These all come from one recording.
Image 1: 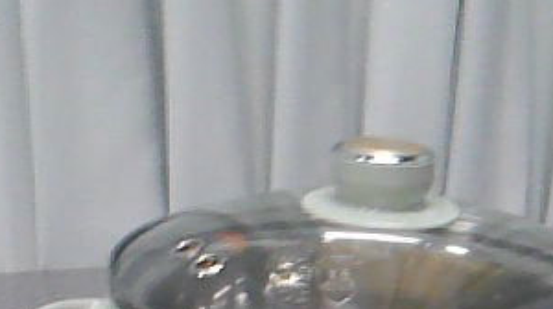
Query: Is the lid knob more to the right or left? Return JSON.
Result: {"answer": "right"}
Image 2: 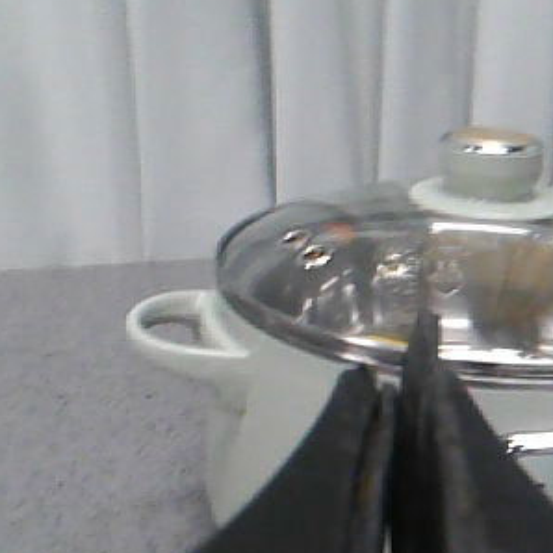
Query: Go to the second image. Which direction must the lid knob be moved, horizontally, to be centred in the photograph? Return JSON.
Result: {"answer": "left"}
